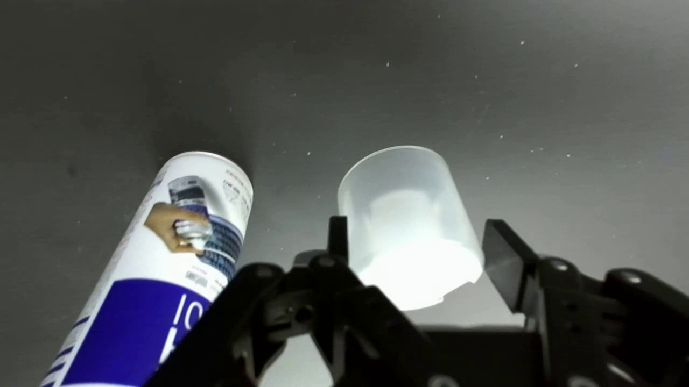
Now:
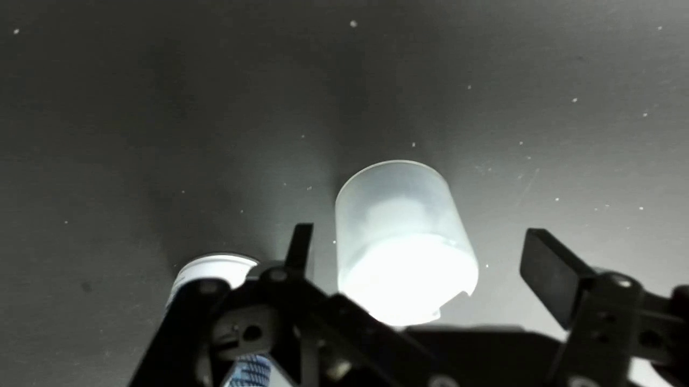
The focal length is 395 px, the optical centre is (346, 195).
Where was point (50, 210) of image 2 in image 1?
[52, 83]
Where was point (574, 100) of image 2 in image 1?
[522, 42]
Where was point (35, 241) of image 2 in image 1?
[32, 115]
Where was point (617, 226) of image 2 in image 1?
[550, 171]
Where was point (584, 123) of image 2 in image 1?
[529, 66]
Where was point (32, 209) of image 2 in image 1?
[35, 79]
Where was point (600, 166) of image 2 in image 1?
[540, 110]
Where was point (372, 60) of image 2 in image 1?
out of view
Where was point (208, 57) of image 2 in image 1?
out of view
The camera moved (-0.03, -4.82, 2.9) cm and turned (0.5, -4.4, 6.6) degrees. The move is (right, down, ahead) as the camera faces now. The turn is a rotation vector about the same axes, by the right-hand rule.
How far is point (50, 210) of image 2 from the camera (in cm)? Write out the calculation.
Same point in image 1: (52, 83)
Lens distortion: small
With the camera's turn undone = (52, 83) rotated by (-0.5, 4.4, -6.6) degrees = (87, 123)
Parallax in y = 123 − 210 = -87 px
Pixels from centre = 123 − 195 = -72 px
Depth = (focal length × move down − pixels from centre × move ahead) / parallax = (395 × (-4.82) − (-72) × 2.9) / (-87) = (-1903.9 − (-208.8)) / (-87) = -1695.1 / (-87) = 19.5 cm
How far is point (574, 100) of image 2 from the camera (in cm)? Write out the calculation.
Same point in image 1: (522, 42)
Lens distortion: small
With the camera's turn undone = (522, 42) rotated by (-0.5, 4.4, -6.6) degrees = (539, 19)
Parallax in y = 19 − 100 = -81 px
Pixels from centre = 19 − 195 = -176 px
Depth = (focal length × move down − pixels from centre × move ahead) / parallax = (395 × (-4.82) − (-176) × 2.9) / (-81) = (-1903.9 − (-510.4)) / (-81) = -1393.5 / (-81) = 17.2 cm
